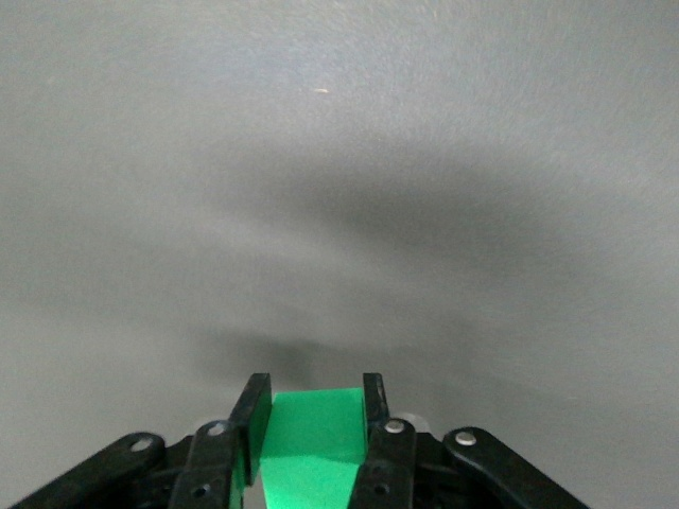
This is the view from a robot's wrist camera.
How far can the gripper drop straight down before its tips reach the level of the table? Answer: 0.034 metres
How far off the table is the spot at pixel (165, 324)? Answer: 0.000 metres
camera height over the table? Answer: 0.164 metres
